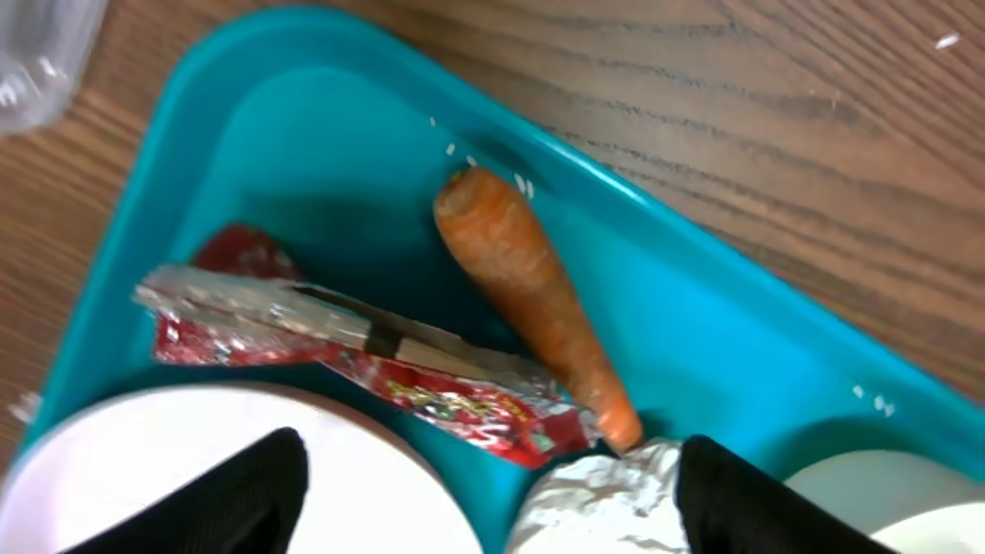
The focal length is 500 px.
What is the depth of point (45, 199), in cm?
17.2
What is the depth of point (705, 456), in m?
0.085
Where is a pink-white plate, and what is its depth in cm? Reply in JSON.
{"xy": [131, 454], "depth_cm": 18.8}
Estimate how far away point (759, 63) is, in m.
0.166
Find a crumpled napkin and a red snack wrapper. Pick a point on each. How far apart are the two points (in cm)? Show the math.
Crumpled napkin: at (601, 500), depth ≈ 17.5 cm
Red snack wrapper: at (354, 347), depth ≈ 13.8 cm
Offset in the image plane ≈ 9.7 cm
Depth offset = 17.5 - 13.8 = 3.7 cm
Distance = √(offset in the image plane² + depth offset²) = √(9.7² + 3.7²) = 10.4 cm
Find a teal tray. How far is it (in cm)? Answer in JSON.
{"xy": [277, 139], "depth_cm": 16.4}
